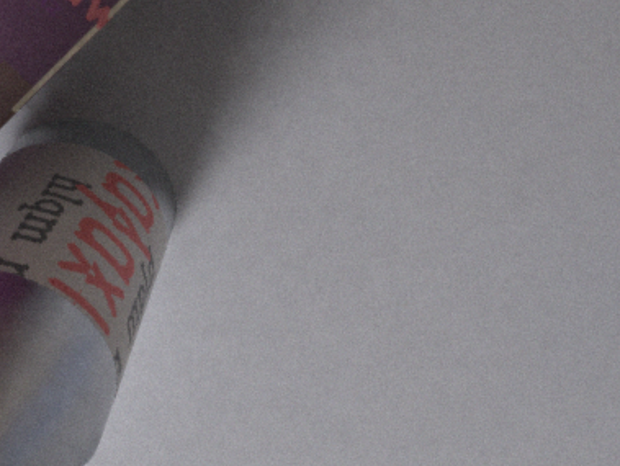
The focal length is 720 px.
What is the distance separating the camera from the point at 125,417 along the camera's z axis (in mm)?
234

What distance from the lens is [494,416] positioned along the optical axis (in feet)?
0.758

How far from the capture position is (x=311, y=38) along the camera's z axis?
16.9 centimetres

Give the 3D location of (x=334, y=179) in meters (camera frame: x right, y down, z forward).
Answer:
(0.006, -0.014, 0.188)

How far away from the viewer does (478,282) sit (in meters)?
0.204

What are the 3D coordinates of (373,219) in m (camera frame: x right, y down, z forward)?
(0.017, -0.003, 0.194)

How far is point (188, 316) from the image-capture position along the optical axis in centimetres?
21.2

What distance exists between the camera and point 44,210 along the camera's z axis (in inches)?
5.60

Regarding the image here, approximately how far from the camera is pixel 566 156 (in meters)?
0.184

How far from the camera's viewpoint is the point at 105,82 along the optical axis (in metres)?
0.176

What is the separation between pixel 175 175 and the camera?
188mm

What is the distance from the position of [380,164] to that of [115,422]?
0.412 ft

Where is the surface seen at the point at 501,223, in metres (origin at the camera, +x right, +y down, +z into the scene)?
(0.051, -0.003, 0.194)
